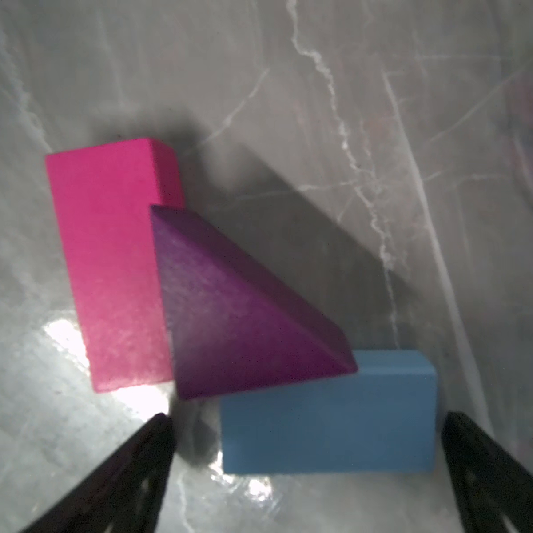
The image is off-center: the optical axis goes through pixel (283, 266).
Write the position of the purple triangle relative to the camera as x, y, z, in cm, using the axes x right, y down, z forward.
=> (-0.9, 1.5, 6.4)
